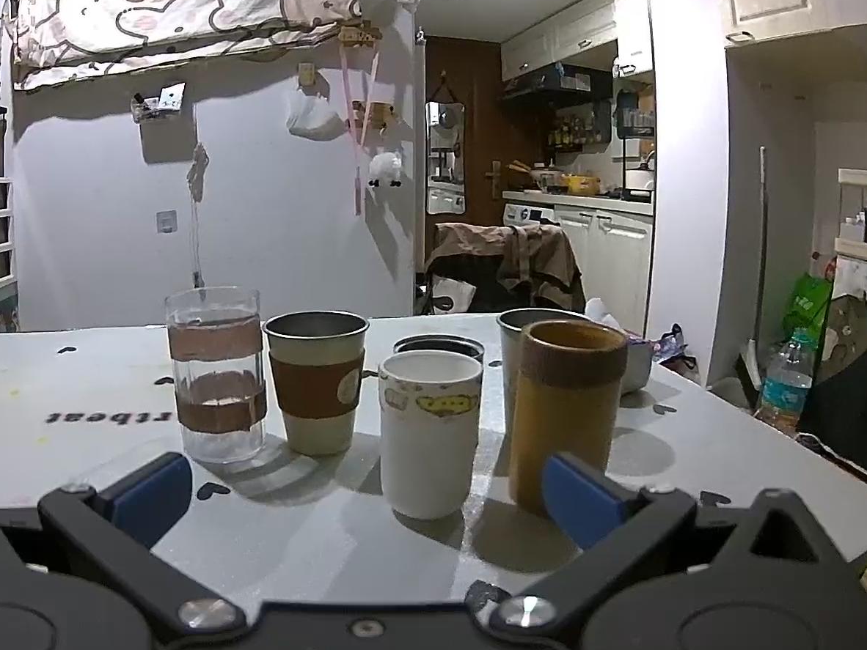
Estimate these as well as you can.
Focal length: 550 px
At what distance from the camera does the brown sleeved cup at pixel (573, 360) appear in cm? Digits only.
30.5

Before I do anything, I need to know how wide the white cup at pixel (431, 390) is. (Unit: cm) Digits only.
6.0

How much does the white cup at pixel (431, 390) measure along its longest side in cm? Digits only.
11.1

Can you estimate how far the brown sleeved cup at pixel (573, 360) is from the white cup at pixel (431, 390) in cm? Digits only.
8.7

